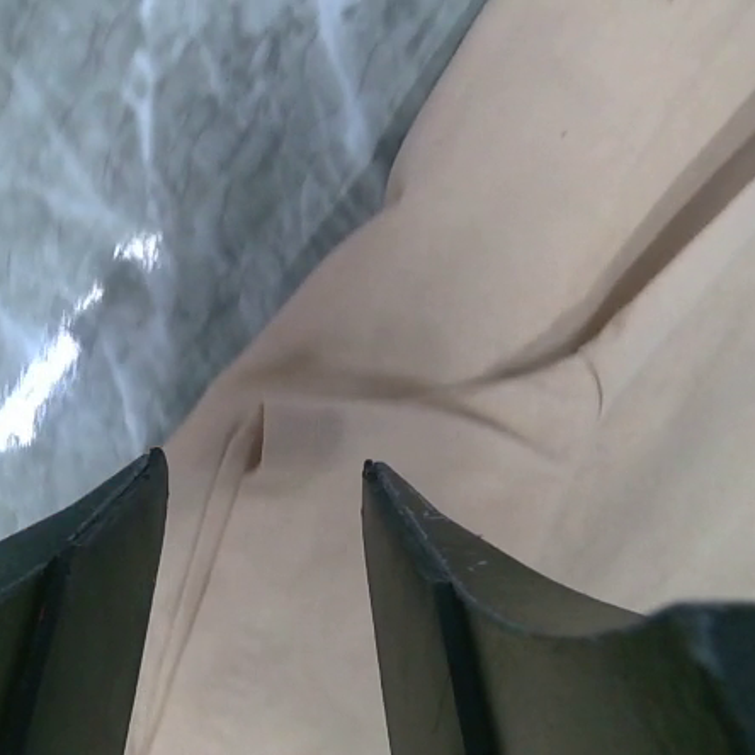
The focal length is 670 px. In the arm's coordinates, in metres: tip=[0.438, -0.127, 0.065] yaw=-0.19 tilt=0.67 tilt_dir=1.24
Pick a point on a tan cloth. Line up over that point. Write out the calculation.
Tan cloth: pixel (577, 327)
Where the gripper would land: (252, 420)
Gap right in the image ≈ 0.101 m
Gap up in the image ≈ 0.027 m
Image right, in the arm's axes = (cos(yaw), sin(yaw)) = (cos(-0.19), sin(-0.19)) = (0.982, -0.189)
Image up, in the arm's axes = (-sin(yaw), cos(yaw)) = (0.189, 0.982)
Move = gap right · image right + gap up · image up = 0.101 · (0.982, -0.189) + 0.027 · (0.189, 0.982) = (0.104, 0.007) m
Target = tip + move = (0.438, -0.127) + (0.104, 0.007) = (0.542, -0.120) m
Length of the move = √(0.104² + 0.007²) = 0.104 m
Lined up already (within 0.02 m)? 0.104 ≥ 0.02, so no
